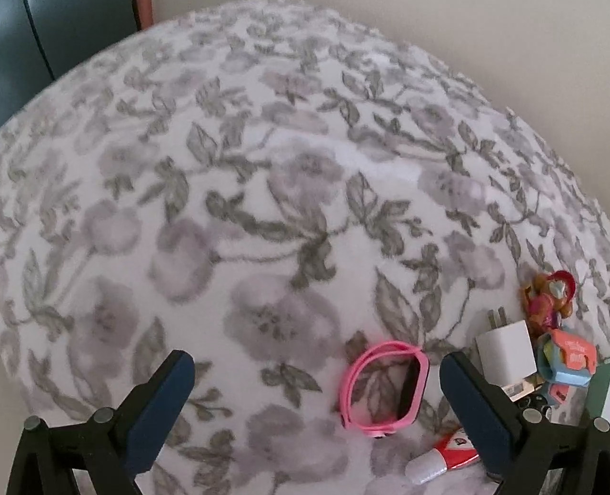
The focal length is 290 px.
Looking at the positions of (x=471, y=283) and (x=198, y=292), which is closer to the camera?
(x=198, y=292)

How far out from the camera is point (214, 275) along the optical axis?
18.8cm

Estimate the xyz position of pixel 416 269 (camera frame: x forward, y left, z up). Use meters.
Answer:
(0.204, -0.082, -0.015)

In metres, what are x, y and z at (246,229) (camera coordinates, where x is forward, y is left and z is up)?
(0.204, 0.041, 0.013)

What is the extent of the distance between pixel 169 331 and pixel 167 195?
107 mm

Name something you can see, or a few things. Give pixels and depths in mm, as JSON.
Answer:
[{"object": "white plug charger", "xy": [507, 355], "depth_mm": 155}, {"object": "red-and-white tube", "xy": [443, 460], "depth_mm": 129}, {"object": "grey-flowered white bedspread", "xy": [269, 210], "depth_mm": 213}]

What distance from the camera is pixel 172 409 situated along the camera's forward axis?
82 mm

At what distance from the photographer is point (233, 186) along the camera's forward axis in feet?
0.722

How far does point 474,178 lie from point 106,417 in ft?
1.070

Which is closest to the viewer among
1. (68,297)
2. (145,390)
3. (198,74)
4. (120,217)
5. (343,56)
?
(145,390)

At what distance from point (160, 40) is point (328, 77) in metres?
0.301

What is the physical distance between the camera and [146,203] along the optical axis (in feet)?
0.681

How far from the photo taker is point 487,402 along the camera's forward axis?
0.065 metres

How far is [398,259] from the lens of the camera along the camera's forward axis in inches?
8.12

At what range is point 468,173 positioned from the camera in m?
0.260

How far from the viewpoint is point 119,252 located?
0.615 feet

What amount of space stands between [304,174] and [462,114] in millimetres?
247

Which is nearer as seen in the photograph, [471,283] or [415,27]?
[471,283]
